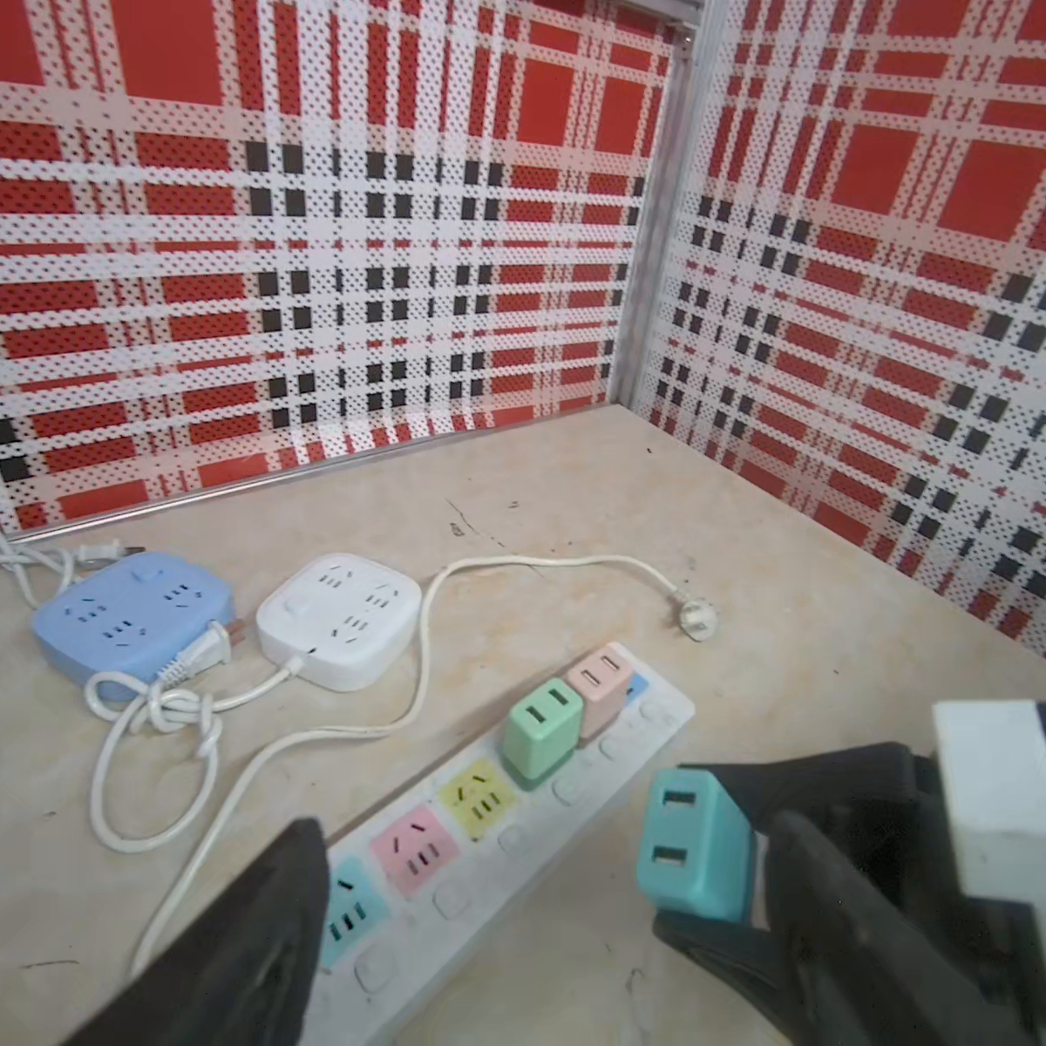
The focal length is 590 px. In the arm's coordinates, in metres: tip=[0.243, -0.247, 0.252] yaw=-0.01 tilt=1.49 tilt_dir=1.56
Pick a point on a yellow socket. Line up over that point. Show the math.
Yellow socket: pixel (479, 793)
Spot straight below the gripper: below the picture
Offset right in the picture ≈ -0.010 m
Offset up in the picture ≈ 0.156 m
Picture right, in the arm's axes = (cos(yaw), sin(yaw)) = (cos(-0.01), sin(-0.01)) = (1.000, -0.010)
Picture up, in the arm's axes = (-sin(yaw), cos(yaw)) = (0.010, 1.000)
Move = offset right × picture right + offset up × picture up = -0.010 × (1.000, -0.010) + 0.156 × (0.010, 1.000) = (-0.008, 0.156) m
Target = tip + move = (0.243, -0.247) + (-0.008, 0.156) = (0.235, -0.091) m
Length of the move = √((-0.008)² + 0.156²) = 0.156 m
Lined up to begin with (within 0.02 m)? 0.156 ≥ 0.02, so no
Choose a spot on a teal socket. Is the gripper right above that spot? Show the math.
Teal socket: pixel (353, 906)
Spot straight below the gripper: below the picture
Offset right in the picture ≈ -0.064 m
Offset up in the picture ≈ 0.096 m
Picture right, in the arm's axes = (cos(yaw), sin(yaw)) = (cos(-0.01), sin(-0.01)) = (1.000, -0.010)
Picture up, in the arm's axes = (-sin(yaw), cos(yaw)) = (0.010, 1.000)
Move = offset right × picture right + offset up × picture up = -0.064 × (1.000, -0.010) + 0.096 × (0.010, 1.000) = (-0.063, 0.097) m
Target = tip + move = (0.243, -0.247) + (-0.063, 0.097) = (0.180, -0.150) m
Length of the move = √((-0.063)² + 0.097²) = 0.116 m
Lined up (within 0.02 m)? 0.116 ≥ 0.02, so no
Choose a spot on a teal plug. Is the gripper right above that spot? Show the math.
Teal plug: pixel (692, 843)
Spot straight below the gripper: below the picture
Offset right in the picture ≈ 0.060 m
Offset up in the picture ≈ 0.059 m
Picture right, in the arm's axes = (cos(yaw), sin(yaw)) = (cos(-0.01), sin(-0.01)) = (1.000, -0.010)
Picture up, in the arm's axes = (-sin(yaw), cos(yaw)) = (0.010, 1.000)
Move = offset right × picture right + offset up × picture up = 0.060 × (1.000, -0.010) + 0.059 × (0.010, 1.000) = (0.061, 0.058) m
Target = tip + move = (0.243, -0.247) + (0.061, 0.058) = (0.304, -0.189) m
Length of the move = √(0.061² + 0.058²) = 0.084 m
Lined up (within 0.02 m)? 0.084 ≥ 0.02, so no
